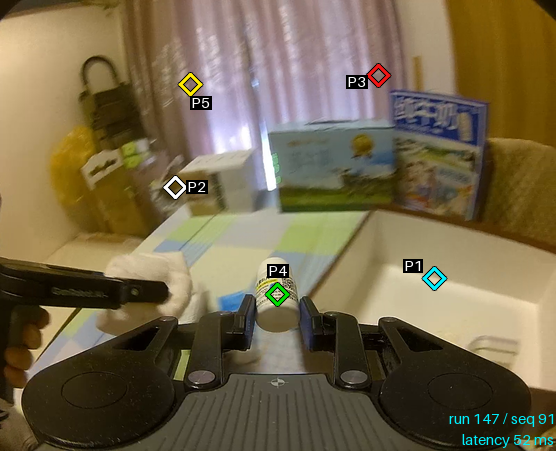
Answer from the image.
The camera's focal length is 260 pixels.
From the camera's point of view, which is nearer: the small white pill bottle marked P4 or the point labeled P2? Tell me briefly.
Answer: The closer one is the small white pill bottle marked P4.
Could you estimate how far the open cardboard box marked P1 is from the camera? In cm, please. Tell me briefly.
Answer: It's 39cm away.
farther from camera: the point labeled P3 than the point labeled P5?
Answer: no
